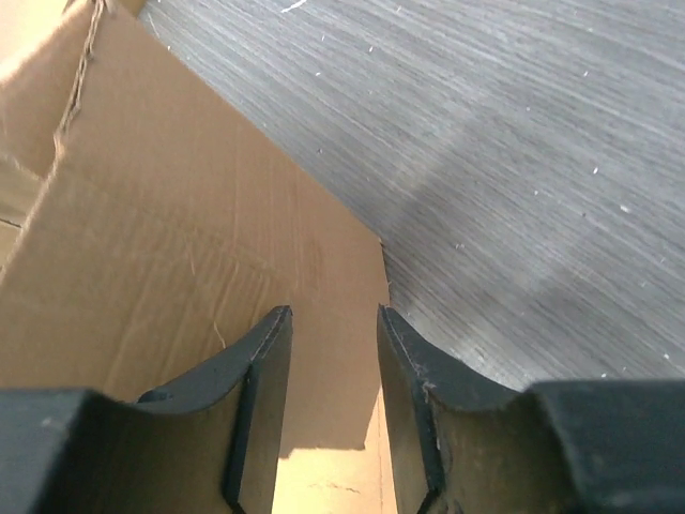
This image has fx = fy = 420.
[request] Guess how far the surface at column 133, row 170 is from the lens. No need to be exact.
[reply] That's 4 inches.
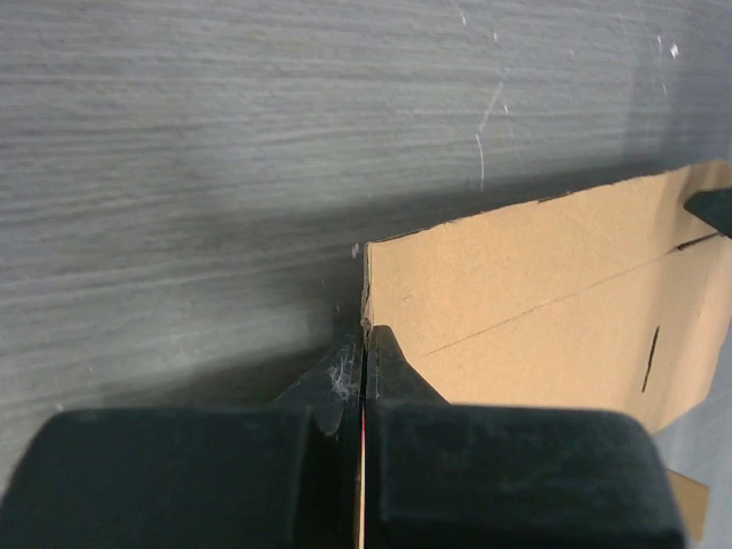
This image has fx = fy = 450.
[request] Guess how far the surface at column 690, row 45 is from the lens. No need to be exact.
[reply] That's 12 inches.
